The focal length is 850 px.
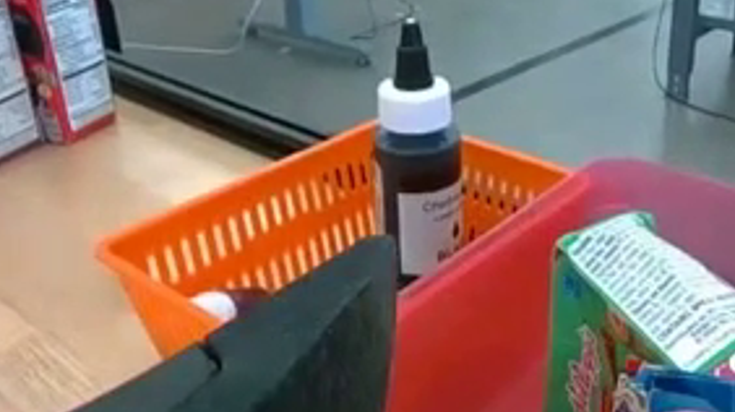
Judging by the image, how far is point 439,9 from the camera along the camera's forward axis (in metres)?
3.698

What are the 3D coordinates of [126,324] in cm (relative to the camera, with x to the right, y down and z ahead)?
(-9.6, 4.7, 36.9)

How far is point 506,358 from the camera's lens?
30.0 cm

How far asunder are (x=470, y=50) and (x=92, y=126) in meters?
2.758

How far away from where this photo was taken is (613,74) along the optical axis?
292.8cm

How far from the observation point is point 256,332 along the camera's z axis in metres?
0.080

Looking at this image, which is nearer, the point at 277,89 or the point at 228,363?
the point at 228,363

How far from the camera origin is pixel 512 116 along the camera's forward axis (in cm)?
265.4

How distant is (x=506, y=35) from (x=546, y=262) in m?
3.182

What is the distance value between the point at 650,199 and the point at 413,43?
108 millimetres

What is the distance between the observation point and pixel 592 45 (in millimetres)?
3194

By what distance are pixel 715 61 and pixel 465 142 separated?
9.644 ft

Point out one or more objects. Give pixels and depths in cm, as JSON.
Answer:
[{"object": "orange basket", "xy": [280, 238], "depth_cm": 36.0}, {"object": "dark-capped bottle", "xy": [418, 176], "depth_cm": 31.8}]

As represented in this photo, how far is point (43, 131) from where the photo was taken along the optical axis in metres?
0.533

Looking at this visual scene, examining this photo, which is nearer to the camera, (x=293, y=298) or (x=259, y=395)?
(x=259, y=395)

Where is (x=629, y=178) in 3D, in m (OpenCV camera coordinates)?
(0.102, -0.010, 0.316)

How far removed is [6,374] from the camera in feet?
1.138
